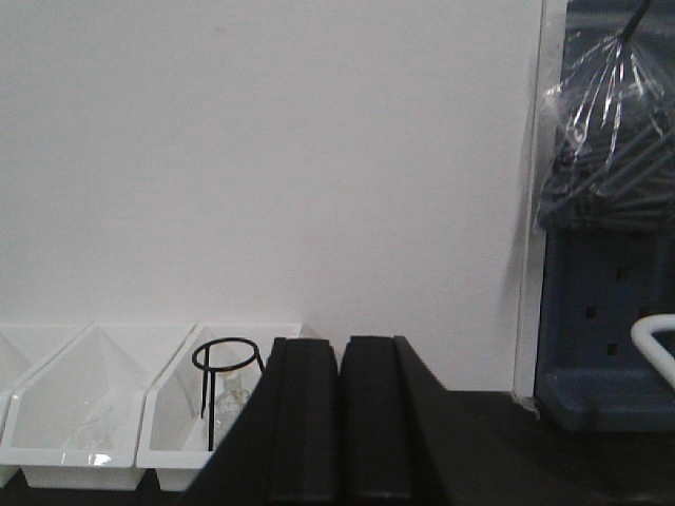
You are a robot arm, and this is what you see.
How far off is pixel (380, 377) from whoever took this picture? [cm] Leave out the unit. 9.9
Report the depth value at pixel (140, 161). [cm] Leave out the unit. 71.2
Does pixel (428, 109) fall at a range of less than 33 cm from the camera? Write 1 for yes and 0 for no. 0
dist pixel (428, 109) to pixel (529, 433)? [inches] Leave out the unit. 17.5
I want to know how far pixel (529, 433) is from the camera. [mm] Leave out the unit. 687
